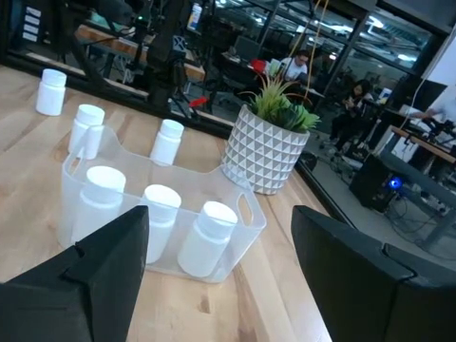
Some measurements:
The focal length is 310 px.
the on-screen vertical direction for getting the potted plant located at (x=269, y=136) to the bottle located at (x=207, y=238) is down
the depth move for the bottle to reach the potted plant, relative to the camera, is farther
